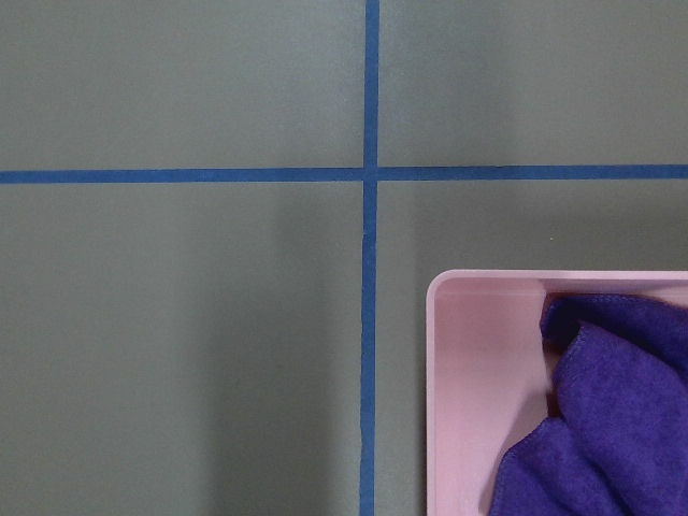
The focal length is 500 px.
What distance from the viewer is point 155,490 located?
355mm

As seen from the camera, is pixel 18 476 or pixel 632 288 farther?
pixel 18 476

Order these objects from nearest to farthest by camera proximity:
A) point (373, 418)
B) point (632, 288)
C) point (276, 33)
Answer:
point (632, 288) → point (373, 418) → point (276, 33)

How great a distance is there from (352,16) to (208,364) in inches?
10.94

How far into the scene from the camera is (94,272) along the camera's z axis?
0.371 m

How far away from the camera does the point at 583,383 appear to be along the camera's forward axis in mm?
297

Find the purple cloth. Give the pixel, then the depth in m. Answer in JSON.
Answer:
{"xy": [613, 407], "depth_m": 0.297}

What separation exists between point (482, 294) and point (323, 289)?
0.365ft

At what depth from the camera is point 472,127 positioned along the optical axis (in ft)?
1.171

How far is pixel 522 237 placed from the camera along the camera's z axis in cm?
34.9

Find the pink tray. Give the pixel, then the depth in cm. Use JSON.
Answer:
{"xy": [473, 364], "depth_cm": 34.1}

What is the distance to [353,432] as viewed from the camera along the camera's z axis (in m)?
0.347

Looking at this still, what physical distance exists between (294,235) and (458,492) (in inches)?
8.27

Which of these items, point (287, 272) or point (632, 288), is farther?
point (287, 272)

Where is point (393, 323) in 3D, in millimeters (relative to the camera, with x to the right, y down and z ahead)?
(34, 47, 351)

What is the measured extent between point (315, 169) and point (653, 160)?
9.32 inches

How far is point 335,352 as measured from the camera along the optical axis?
35.3cm

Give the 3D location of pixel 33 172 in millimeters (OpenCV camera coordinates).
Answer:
(-240, -65, 382)

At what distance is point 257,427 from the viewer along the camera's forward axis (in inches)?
13.90
